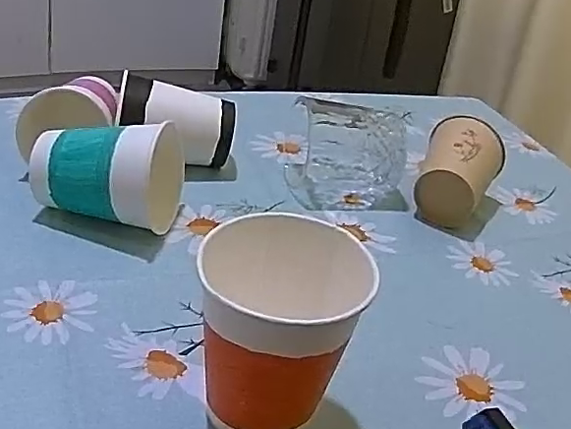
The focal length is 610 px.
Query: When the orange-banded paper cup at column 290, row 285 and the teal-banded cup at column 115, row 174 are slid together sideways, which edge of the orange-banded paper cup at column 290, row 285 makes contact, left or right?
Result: Left
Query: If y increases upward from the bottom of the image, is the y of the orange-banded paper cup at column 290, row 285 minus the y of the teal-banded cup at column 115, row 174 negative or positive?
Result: Negative
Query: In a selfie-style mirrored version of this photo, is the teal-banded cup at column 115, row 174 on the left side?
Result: No
